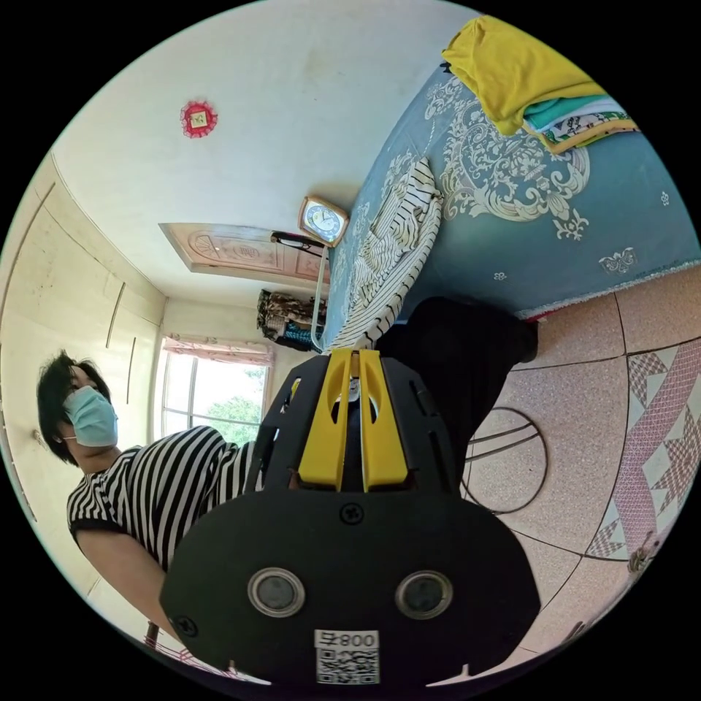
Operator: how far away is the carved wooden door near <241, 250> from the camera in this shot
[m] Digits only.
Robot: 2.125
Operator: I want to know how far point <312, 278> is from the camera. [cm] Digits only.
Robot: 285.1
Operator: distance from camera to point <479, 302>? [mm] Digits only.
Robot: 471
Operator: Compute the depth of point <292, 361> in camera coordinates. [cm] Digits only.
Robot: 379.8
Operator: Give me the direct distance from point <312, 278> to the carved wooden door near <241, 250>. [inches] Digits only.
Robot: 43.0
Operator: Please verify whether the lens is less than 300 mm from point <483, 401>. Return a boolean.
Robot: false
